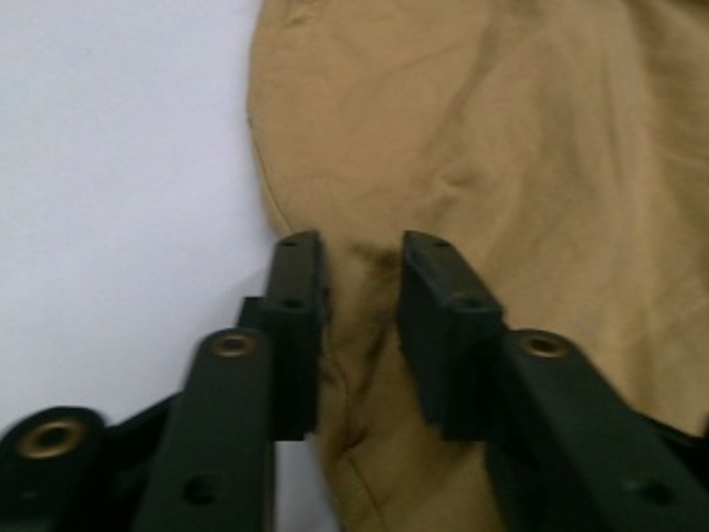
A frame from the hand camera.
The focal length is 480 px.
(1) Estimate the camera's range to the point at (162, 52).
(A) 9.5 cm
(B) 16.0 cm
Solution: (B) 16.0 cm
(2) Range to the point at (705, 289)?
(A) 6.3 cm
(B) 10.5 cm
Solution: (B) 10.5 cm
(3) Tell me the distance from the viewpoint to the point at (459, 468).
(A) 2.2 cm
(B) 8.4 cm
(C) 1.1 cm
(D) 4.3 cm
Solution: (B) 8.4 cm
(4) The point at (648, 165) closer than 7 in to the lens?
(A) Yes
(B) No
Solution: (A) Yes
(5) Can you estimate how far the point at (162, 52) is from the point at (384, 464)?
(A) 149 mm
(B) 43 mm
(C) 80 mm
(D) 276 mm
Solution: (A) 149 mm
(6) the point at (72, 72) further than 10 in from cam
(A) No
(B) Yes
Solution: (A) No
